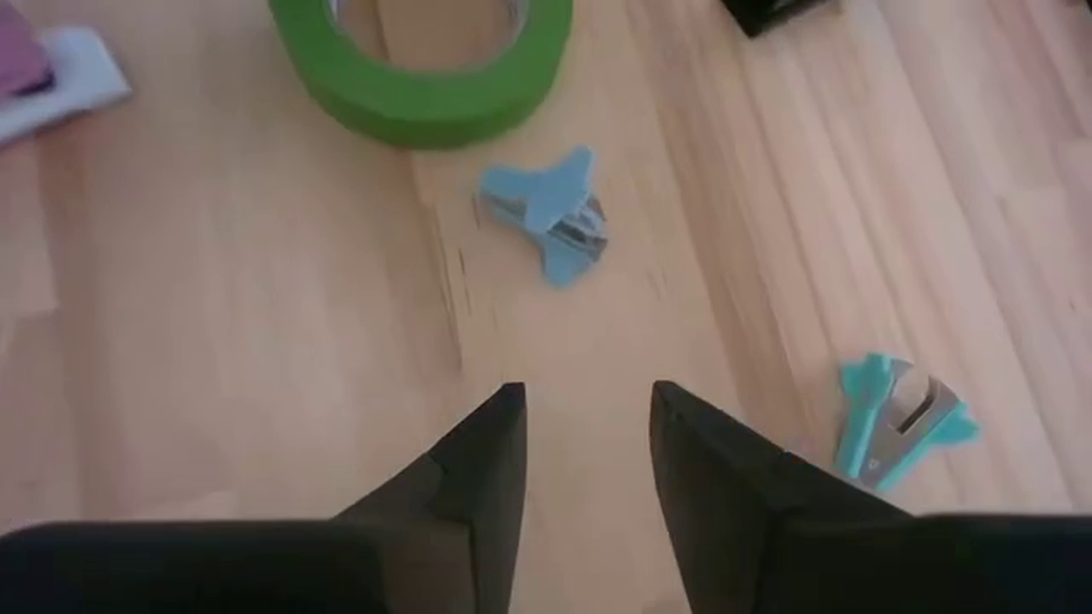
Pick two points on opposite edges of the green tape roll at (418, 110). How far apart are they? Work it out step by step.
Physical size ~ 10.1 cm
Opposite edges: (299, 74), (555, 74)
Size in the image = 555 - 299 = 256 px
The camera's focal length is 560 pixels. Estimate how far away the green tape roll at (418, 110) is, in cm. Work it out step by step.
Depth = focal length * physical size / size in the image = 560 * 10.1 / 256 = 22.1 cm
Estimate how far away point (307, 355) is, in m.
0.214
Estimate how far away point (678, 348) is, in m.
0.237
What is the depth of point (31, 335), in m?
0.201
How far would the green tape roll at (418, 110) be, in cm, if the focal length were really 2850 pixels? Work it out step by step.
Depth = focal length * physical size / size in the image = 2850 * 10.1 / 256 = 112.4 cm
